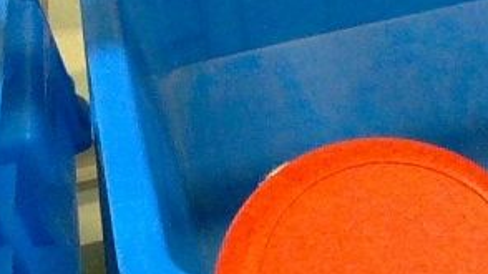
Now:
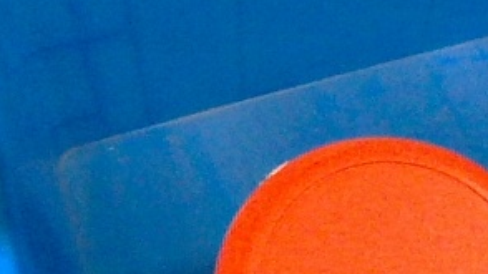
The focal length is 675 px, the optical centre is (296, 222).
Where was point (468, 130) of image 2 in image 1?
out of view
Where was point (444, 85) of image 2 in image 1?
out of view
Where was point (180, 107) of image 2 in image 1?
[273, 35]
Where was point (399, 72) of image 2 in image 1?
[474, 11]
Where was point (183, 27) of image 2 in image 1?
out of view
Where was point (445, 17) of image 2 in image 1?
out of view
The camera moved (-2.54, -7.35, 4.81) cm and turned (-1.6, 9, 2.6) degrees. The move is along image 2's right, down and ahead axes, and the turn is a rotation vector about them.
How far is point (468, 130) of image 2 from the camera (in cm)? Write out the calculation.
Match in image 1: out of view, so can't triangulate
Depth by eye ≈ 44.6 cm
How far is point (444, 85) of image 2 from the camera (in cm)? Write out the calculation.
Match in image 1: out of view, so can't triangulate
Depth by eye ≈ 46.7 cm
